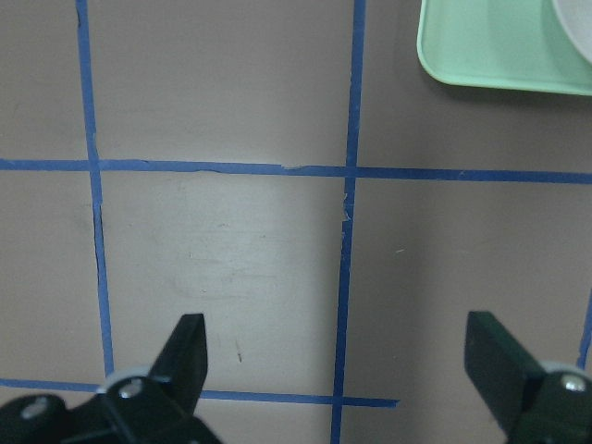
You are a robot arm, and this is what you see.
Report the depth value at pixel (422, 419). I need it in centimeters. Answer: In camera coordinates, pixel (422, 419) has a depth of 44.9 centimeters.
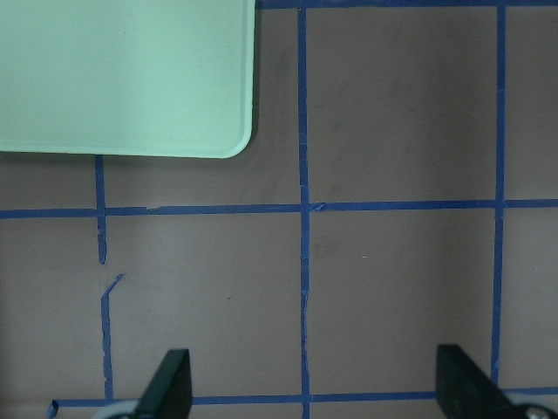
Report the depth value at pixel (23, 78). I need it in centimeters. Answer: In camera coordinates, pixel (23, 78) has a depth of 46.6 centimeters.
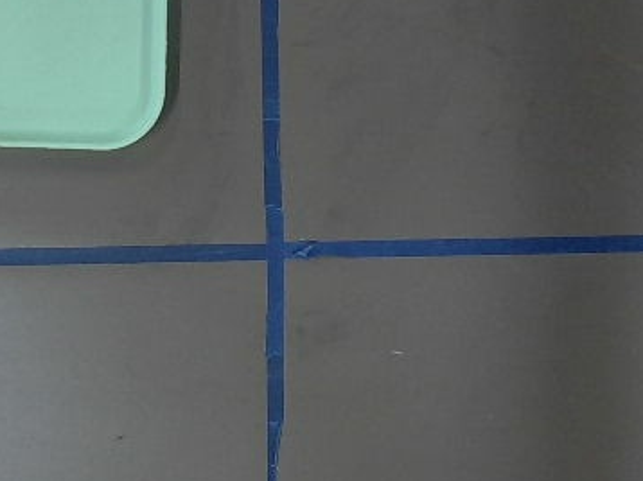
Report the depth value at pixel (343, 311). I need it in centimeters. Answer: In camera coordinates, pixel (343, 311) has a depth of 49.9 centimeters.
